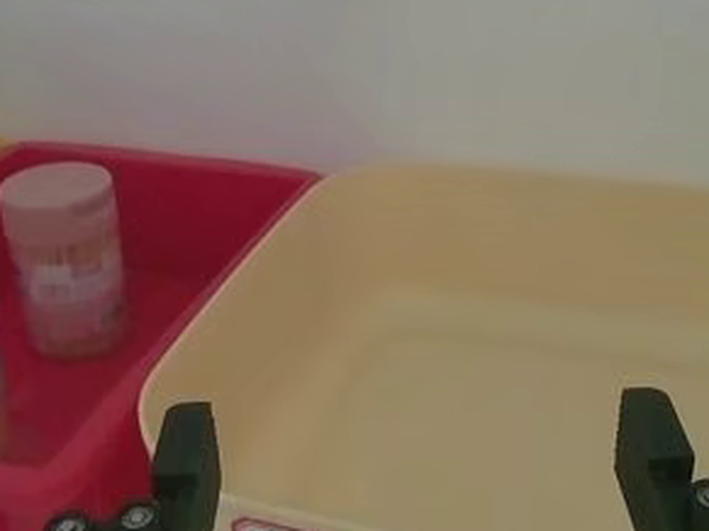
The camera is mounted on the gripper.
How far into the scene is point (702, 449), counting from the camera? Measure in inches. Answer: 15.3 inches
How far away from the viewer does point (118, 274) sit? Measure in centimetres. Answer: 44.3 centimetres
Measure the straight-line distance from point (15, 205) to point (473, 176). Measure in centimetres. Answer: 20.6 centimetres
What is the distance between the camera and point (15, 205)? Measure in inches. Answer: 16.2 inches
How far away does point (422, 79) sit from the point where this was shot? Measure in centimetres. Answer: 45.6 centimetres
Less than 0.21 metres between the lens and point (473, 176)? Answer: Nope
